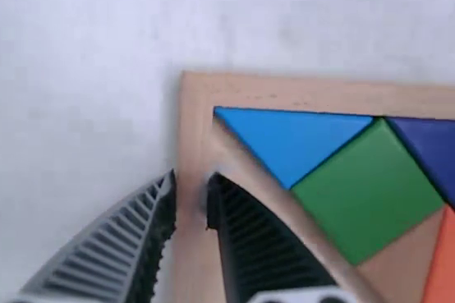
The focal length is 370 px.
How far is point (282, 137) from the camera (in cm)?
11.1
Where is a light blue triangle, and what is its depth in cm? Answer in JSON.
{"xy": [291, 143], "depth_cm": 11.1}
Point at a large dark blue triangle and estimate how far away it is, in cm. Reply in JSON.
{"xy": [433, 140], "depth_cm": 11.0}
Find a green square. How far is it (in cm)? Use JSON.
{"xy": [369, 193], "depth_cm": 11.4}
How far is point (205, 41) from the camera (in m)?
0.112
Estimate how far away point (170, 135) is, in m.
0.118
